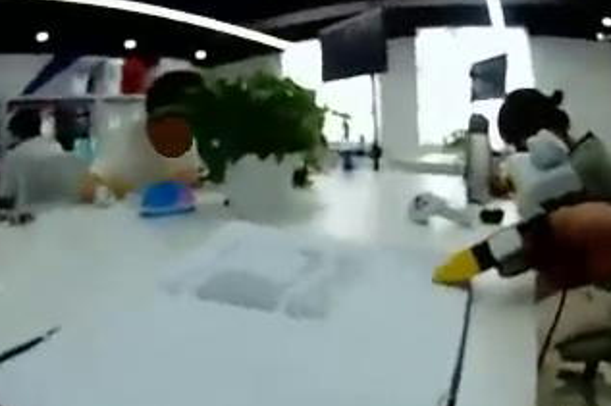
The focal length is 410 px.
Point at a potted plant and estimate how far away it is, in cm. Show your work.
Location: (257, 126)
Edge pixels: (201, 157), (322, 126)
Apparent size = √((322 - 201)² + (157 - 126)²) = 125 px
True size ≈ 25.1 cm
Depth = focal length × true size / apparent size = 410 × 25.1 / 125 = 82.3 cm
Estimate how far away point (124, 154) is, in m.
1.300
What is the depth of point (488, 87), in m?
2.453
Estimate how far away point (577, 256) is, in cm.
30.8
